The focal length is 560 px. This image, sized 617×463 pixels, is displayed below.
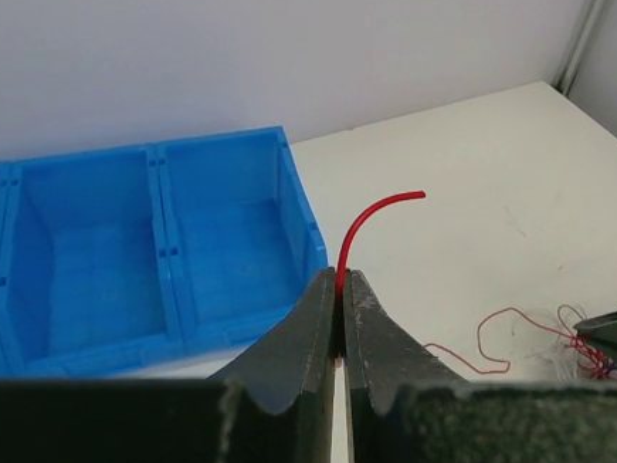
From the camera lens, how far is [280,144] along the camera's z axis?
66.2 centimetres

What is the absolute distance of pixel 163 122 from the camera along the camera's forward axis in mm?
720

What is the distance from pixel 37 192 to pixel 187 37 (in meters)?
0.247

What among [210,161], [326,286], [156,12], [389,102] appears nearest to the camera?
[326,286]

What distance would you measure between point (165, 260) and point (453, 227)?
0.378m

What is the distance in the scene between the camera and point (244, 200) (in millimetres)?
735

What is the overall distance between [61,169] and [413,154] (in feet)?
1.561

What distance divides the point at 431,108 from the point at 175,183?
1.479ft

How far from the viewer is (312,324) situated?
0.340 feet

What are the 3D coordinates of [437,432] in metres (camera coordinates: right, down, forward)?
(0.008, 0.012, 0.032)

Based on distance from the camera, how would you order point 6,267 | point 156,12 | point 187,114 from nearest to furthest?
point 6,267, point 156,12, point 187,114

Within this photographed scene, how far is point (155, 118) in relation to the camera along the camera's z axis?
71.0cm

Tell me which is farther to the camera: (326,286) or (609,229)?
(609,229)

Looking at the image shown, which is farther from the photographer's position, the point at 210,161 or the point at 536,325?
the point at 210,161

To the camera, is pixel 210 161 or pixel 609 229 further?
pixel 609 229

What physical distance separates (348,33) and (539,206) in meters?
0.356

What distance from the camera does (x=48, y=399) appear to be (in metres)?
0.035

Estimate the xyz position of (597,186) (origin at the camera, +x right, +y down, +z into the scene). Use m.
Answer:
(0.427, -0.066, 0.791)

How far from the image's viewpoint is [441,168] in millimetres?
807

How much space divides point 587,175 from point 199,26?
59.1 cm

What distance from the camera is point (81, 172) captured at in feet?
2.124

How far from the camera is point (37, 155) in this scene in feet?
2.237

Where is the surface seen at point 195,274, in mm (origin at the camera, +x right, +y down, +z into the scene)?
(-133, 50, 667)
